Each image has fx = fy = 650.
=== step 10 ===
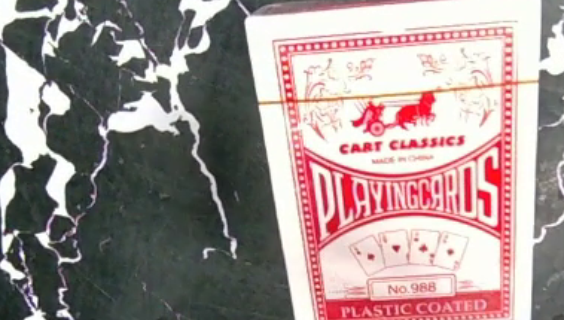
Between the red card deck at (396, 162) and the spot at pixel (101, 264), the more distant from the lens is the spot at pixel (101, 264).
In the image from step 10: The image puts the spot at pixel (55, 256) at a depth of 203 millimetres.
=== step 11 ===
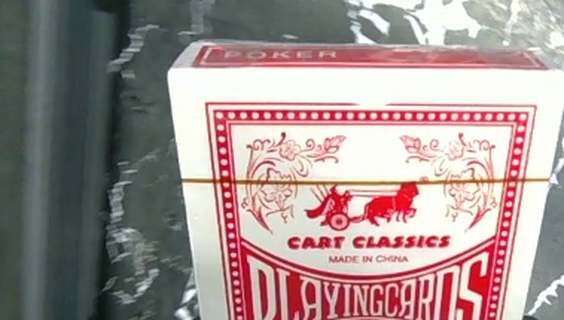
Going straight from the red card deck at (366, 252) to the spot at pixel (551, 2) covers 142 millimetres.
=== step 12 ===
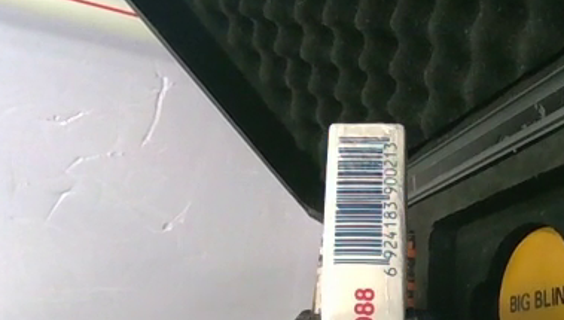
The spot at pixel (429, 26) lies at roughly 232 millimetres from the camera.
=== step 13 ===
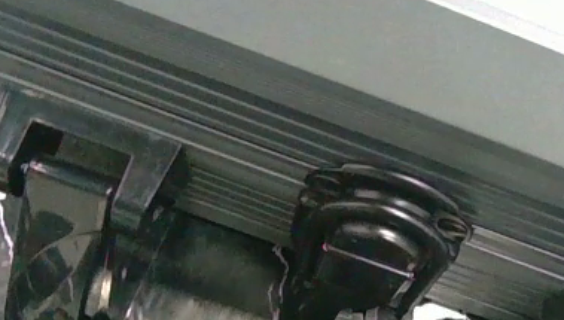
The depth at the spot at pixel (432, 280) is 120 millimetres.
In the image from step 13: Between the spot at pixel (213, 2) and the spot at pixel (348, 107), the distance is 25 millimetres.
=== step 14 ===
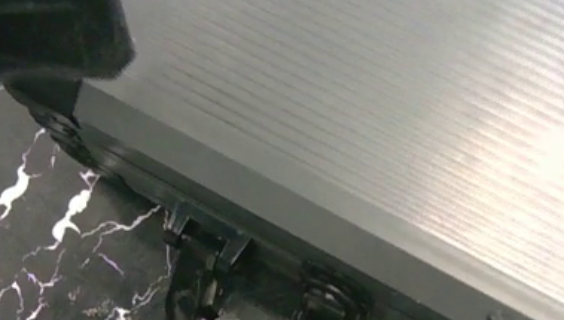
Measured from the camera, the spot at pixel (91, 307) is 322 millimetres away.
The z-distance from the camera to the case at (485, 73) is 243 millimetres.
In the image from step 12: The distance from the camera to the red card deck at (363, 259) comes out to 135 millimetres.
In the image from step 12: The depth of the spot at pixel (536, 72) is 198 millimetres.
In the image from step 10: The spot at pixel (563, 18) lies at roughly 155 millimetres from the camera.
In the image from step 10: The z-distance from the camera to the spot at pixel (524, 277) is 161 millimetres.
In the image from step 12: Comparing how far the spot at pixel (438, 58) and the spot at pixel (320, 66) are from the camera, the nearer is the spot at pixel (438, 58).
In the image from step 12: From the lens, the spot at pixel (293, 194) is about 356 millimetres away.
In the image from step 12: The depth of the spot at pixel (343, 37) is 279 millimetres.
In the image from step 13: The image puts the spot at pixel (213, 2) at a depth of 99 millimetres.
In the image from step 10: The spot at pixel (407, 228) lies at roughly 161 millimetres from the camera.
